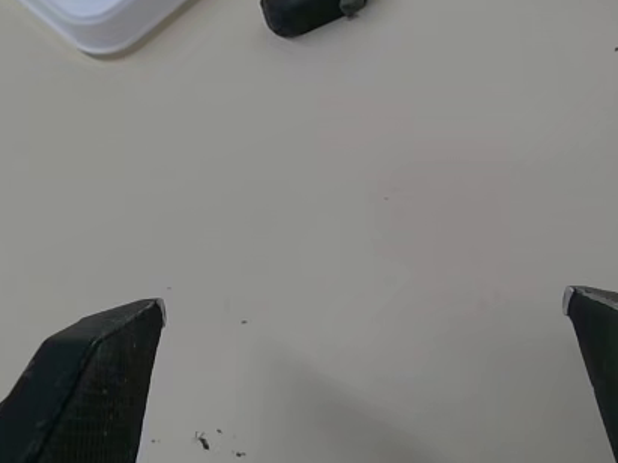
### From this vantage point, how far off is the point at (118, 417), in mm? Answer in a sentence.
In this image, the depth of the point at (118, 417) is roughly 78 mm.

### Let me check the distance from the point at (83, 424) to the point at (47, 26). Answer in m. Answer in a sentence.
distance from the point at (83, 424) to the point at (47, 26) is roughly 0.226 m

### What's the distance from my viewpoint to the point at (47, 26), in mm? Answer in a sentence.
The estimated depth of the point at (47, 26) from the camera is 247 mm.

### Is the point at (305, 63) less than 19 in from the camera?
yes

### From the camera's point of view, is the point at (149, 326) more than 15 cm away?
no

